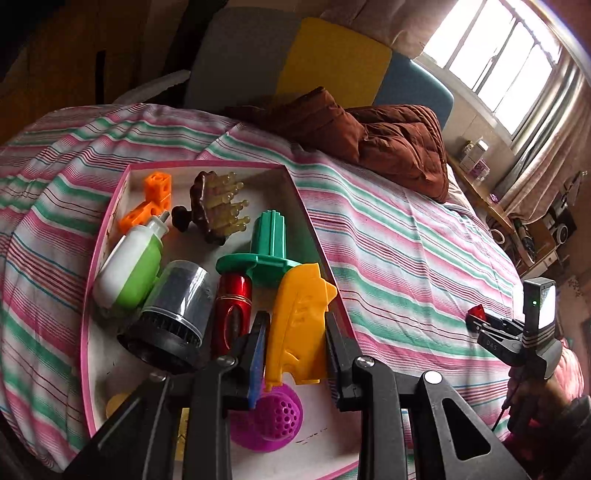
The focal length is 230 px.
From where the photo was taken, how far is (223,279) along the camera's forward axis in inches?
6.33

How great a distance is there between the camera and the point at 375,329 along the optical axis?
0.203 meters

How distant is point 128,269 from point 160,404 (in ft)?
0.311

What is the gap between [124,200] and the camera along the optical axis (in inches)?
7.25

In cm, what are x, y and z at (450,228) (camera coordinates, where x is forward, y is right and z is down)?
(41.0, 34.3, -6.7)

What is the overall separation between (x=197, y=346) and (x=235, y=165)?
19.8 centimetres

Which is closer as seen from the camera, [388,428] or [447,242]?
[388,428]

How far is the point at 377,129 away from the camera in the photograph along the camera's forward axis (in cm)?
45.5

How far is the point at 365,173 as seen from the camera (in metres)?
0.395

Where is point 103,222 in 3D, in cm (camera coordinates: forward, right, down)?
(14.0, -16.0, -3.0)

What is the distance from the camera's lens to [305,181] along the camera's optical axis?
1.015 feet

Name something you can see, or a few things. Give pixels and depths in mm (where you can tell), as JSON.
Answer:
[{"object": "white-green bottle", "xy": [129, 269], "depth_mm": 112}, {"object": "pink-rimmed white tray", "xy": [291, 212], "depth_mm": 234}, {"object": "purple perforated toy", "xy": [273, 417], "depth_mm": 97}, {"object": "bedside shelf", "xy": [480, 188]}, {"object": "red tube", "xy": [231, 306], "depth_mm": 147}, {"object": "brown spiky comb", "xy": [218, 206], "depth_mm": 169}]

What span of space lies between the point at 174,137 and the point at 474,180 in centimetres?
139.2

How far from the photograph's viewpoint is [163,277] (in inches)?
5.04

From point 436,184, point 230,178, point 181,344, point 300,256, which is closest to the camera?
point 181,344

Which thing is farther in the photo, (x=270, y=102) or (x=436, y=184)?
(x=270, y=102)

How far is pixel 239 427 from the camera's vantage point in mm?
116

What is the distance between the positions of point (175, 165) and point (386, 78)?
0.906 m
